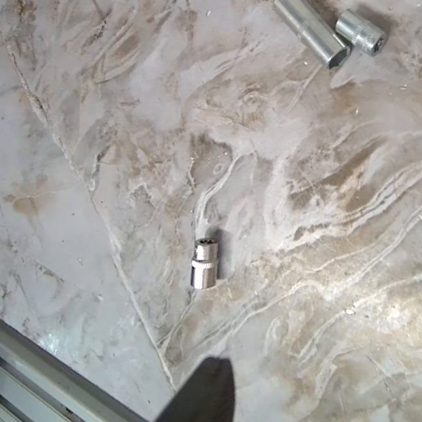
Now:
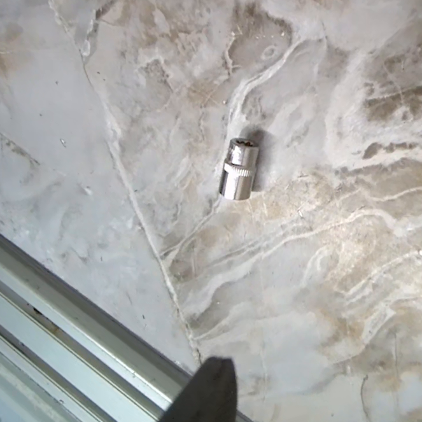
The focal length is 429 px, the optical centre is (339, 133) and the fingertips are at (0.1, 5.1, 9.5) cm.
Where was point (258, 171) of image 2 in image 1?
[220, 262]
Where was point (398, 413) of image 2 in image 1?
out of view
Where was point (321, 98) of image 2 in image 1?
[258, 197]
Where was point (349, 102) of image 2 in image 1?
[278, 198]
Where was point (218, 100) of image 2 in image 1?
[187, 210]
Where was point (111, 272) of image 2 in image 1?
[122, 365]
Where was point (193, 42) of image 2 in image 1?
[165, 169]
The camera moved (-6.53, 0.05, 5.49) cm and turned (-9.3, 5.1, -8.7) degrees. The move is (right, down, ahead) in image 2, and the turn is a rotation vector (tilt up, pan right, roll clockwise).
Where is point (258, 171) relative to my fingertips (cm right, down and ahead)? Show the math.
Match in image 1: (220, 262)
Lens distortion: small
Without the rotation = (220, 262) rotated by (9.3, -5.1, 8.7) degrees = (169, 170)
Parallax in x = 169 − 258 = -89 px
Pixels from centre = 169 − 339 = -170 px
Depth = (focal length × move right − pixels from centre × move ahead) ÷ parallax = (429 × (-6.53) − (-170) × 5.49) ÷ (-89) = (-2801.37 − (-933.3)) ÷ (-89) = -1868.07 ÷ (-89) = 21.0 cm
Right of the camera ≈ -4.0 cm
Down from the camera ≈ 1.7 cm
Offset = (right, down, depth) − fingertips = (-4.0, 1.7, 21.0) − (0.1, 5.1, 9.5) = (-4.1, -3.4, 11.5) cm
Between the fingers? no
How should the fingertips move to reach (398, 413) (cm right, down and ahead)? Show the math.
Match in image 1: out of view, so can't triangulate
Estimated depth ≈ 20.8 cm
Right of the camera ≈ 2.9 cm
Down from the camera ≈ 12.7 cm
Offset = (right, down, depth) − fingertips = (2.9, 12.7, 20.8) − (0.1, 5.1, 9.5) = (2.8, 7.6, 11.3) cm
Between the fingers? no
